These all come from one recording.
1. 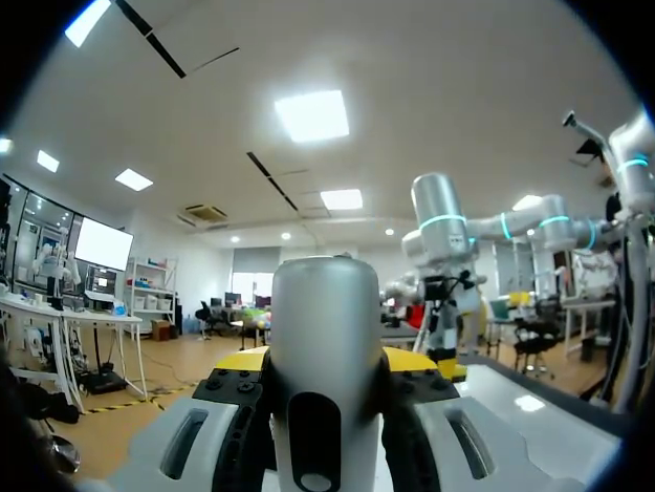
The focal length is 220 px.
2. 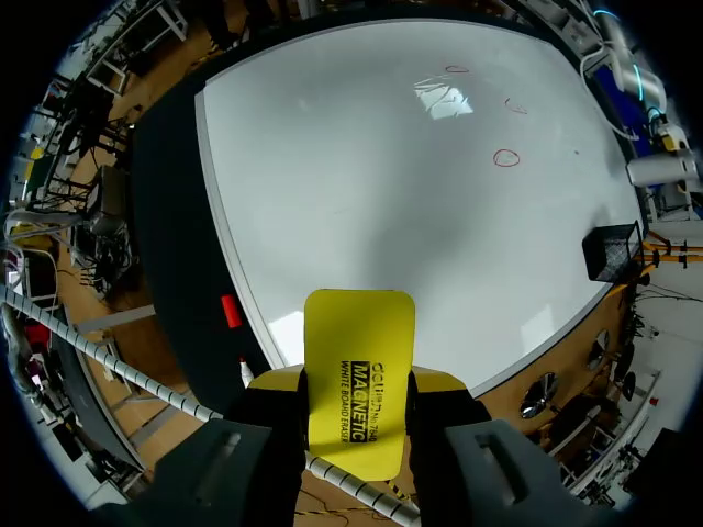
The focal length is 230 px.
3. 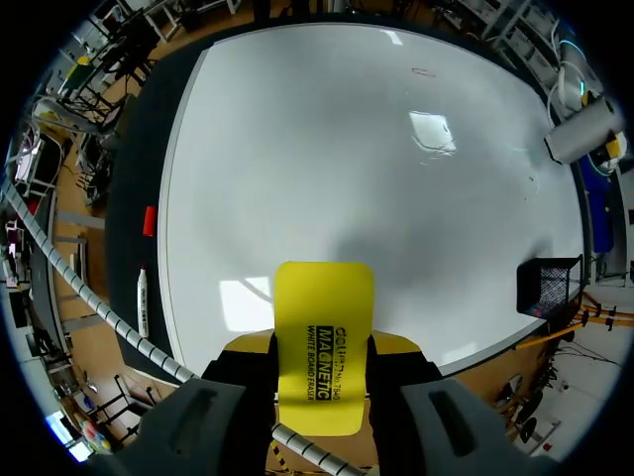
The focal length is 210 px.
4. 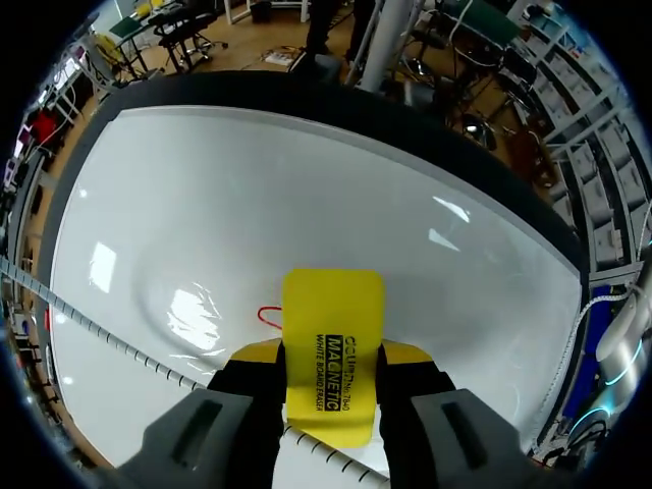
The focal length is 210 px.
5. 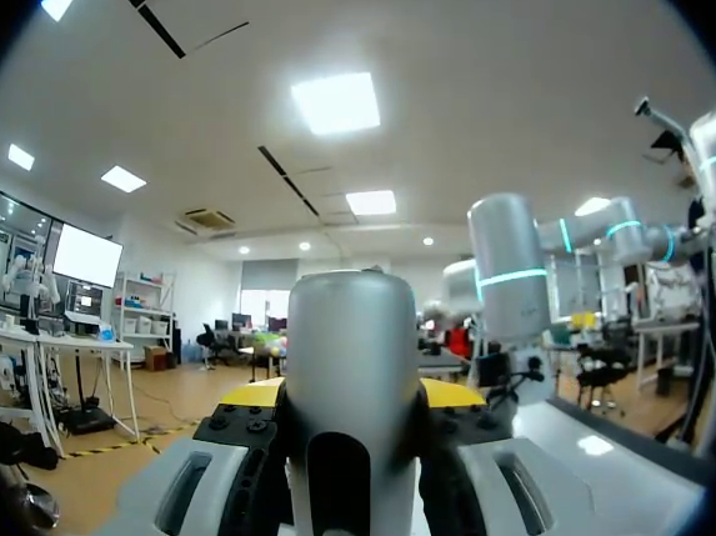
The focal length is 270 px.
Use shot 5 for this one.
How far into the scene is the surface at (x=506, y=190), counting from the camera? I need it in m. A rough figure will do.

Its depth is about 3.0 m.

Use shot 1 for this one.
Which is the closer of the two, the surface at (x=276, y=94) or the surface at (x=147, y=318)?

The surface at (x=276, y=94) is nearer the lens.

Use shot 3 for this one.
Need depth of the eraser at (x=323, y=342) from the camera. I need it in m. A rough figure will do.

Around 0.1 m.

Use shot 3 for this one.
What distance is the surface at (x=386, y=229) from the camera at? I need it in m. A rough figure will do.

It's 0.2 m away.

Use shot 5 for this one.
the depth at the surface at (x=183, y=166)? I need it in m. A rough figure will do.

It's about 2.4 m away.

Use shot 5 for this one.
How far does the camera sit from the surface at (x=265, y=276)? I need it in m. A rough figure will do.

Approximately 6.0 m.

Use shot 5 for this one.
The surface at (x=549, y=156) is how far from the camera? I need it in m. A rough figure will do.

Roughly 2.2 m from the viewpoint.

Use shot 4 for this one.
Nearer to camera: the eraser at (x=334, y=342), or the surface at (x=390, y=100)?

The eraser at (x=334, y=342), I think.

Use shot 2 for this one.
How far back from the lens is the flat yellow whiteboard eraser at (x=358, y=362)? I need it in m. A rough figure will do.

I'd say 0.1 m.

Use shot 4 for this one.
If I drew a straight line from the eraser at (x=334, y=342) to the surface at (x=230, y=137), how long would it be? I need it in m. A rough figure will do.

Approximately 0.2 m.

